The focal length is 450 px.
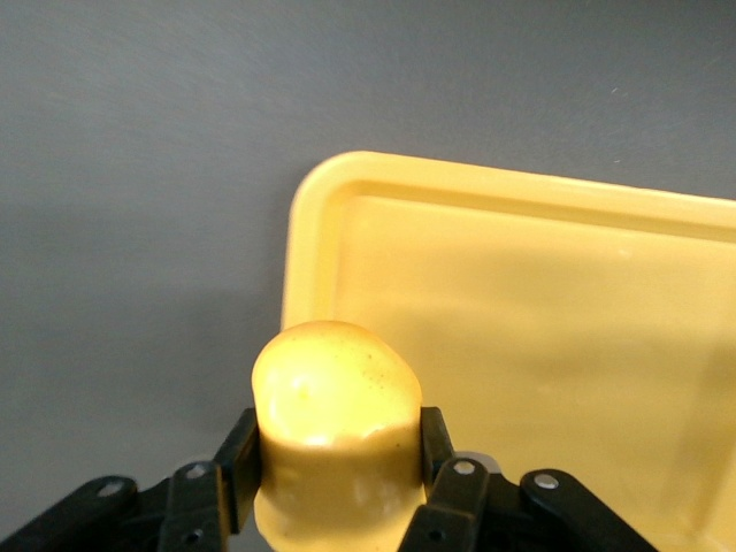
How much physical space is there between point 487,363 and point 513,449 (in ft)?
0.212

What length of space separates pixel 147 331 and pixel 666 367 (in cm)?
32.5

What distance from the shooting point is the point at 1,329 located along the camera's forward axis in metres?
0.273

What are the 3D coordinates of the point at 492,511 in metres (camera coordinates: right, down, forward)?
(0.029, 0.055, 0.105)

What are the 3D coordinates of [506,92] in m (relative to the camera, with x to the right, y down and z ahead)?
(0.074, -0.103, 0.243)

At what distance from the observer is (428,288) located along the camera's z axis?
10.44 inches

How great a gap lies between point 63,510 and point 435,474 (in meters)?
0.089

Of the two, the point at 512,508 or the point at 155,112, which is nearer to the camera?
the point at 512,508

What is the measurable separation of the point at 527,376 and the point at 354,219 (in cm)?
14.6

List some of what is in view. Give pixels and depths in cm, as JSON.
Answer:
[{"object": "potato", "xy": [334, 390], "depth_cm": 13.4}, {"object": "tray", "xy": [552, 344], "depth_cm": 27.4}]

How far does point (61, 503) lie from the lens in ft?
0.334

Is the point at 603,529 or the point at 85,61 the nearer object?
the point at 603,529

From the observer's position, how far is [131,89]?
0.241 m

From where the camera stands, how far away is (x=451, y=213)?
255mm

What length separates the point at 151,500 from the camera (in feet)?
0.361

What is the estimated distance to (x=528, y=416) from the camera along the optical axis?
11.27 inches

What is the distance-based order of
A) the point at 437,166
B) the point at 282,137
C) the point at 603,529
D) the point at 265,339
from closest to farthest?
1. the point at 603,529
2. the point at 437,166
3. the point at 282,137
4. the point at 265,339

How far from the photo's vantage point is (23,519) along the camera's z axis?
12.07 inches
